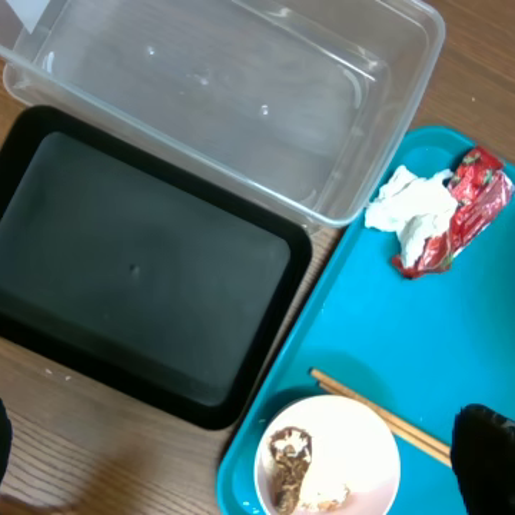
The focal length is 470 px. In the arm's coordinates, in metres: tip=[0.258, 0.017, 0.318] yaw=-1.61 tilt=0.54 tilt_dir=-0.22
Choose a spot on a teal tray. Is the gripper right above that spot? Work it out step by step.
Teal tray: at (484, 334)
Where the gripper would land: (192, 321)
Offset right in the image ≈ 0.277 m
Offset up in the image ≈ -0.010 m
Image right, in the arm's axes = (cos(yaw), sin(yaw)) = (cos(-1.61), sin(-1.61)) = (-0.039, -0.999)
Image up, in the arm's axes = (-sin(yaw), cos(yaw)) = (0.999, -0.039)
Move = offset right · image right + offset up · image up = 0.277 · (-0.039, -0.999) + (-0.010) · (0.999, -0.039) = (-0.021, -0.276) m
New position = tip + move = (0.258, 0.017) + (-0.021, -0.276) = (0.237, -0.259) m
Length of the move = √((-0.021)² + (-0.276)²) = 0.277 m
Lined up (within 0.02 m)? 0.277 ≥ 0.02, so no
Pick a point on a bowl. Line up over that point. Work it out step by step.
Bowl: at (354, 445)
Where the gripper would land: (192, 321)
Offset right in the image ≈ 0.140 m
Offset up in the image ≈ -0.105 m
Image right, in the arm's axes = (cos(yaw), sin(yaw)) = (cos(-1.61), sin(-1.61)) = (-0.039, -0.999)
Image up, in the arm's axes = (-sin(yaw), cos(yaw)) = (0.999, -0.039)
Move = offset right · image right + offset up · image up = 0.140 · (-0.039, -0.999) + (-0.105) · (0.999, -0.039) = (-0.110, -0.136) m
New position = tip + move = (0.258, 0.017) + (-0.110, -0.136) = (0.148, -0.119) m
Length of the move = √((-0.110)² + (-0.136)²) = 0.175 m
Lined up before moving (within 0.02 m)? 0.175 ≥ 0.02, so no
